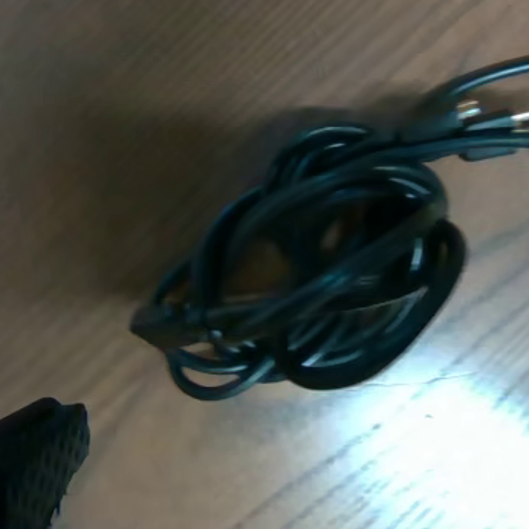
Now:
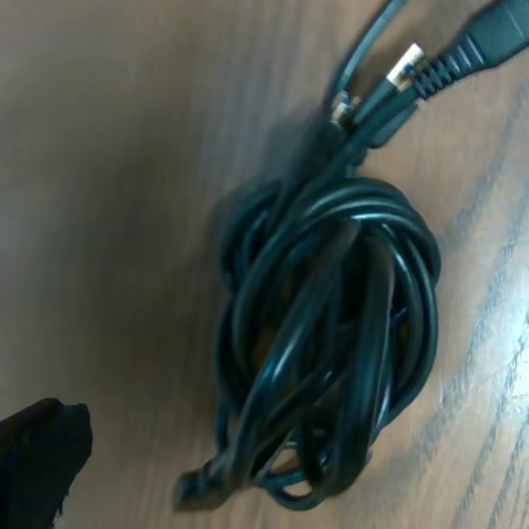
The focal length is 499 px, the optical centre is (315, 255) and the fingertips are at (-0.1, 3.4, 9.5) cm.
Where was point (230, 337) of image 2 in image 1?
[237, 223]
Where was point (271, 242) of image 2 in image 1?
[336, 169]
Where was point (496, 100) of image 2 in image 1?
out of view
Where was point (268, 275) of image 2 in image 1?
[312, 198]
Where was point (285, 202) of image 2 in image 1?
[365, 147]
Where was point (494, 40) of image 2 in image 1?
out of view
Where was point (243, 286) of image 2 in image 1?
[284, 192]
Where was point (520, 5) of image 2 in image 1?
out of view
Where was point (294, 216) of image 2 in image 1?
[364, 164]
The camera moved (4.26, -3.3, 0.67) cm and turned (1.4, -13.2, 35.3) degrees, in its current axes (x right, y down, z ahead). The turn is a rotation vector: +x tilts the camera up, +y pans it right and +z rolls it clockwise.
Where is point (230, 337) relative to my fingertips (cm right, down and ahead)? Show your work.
In image 1: (237, 223)
Lens distortion: small
With the camera's turn undone = (237, 223) rotated by (-1.4, 13.2, -35.3) degrees = (345, 251)
Disparity in x = 345 − 230 = 115 px
Pixels from centre = 345 − 315 = 30 px
Depth = (focal length × move right − pixels from centre × move ahead) / disparity = (499 × 4.26 − 30 × 0.67) / 115 = (2125.74 − 20.1) / 115 = 2105.64 / 115 = 18.3 cm
Right of the camera = (x − centre x) × depth / focal length = (230 − 315) × 18.3 / 499 = -3.1 cm
Down from the camera = (y − centre y) × depth / focal length = (337 − 255) × 18.3 / 499 = 3.0 cm
From the fingertips = (right, down, depth) − fingertips = (-3.1, 3.0, 18.3) − (-0.1, 3.4, 9.5) = (-3.0, -0.4, 8.8) cm
Between the fingers? no
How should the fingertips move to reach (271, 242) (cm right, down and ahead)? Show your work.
In image 1: (336, 169)
Lens distortion: small
With the camera's turn undone = (336, 169) rotated by (-1.4, 13.2, -35.3) degrees = (395, 148)
Disparity in x = 395 − 271 = 124 px
Pixels from centre = 395 − 315 = 80 px
Depth = (focal length × move right − pixels from centre × move ahead) / disparity = (499 × 4.26 − 80 × 0.67) / 124 = (2125.74 − 53.6) / 124 = 2072.14 / 124 = 16.7 cm
Right of the camera = (x − centre x) × depth / focal length = (271 − 315) × 16.7 / 499 = -1.5 cm
Down from the camera = (y − centre y) × depth / focal length = (242 − 255) × 16.7 / 499 = -0.4 cm
From the fingertips = (right, down, depth) − fingertips = (-1.5, -0.4, 16.7) − (-0.1, 3.4, 9.5) = (-1.4, -3.8, 7.2) cm
Between the fingers? no
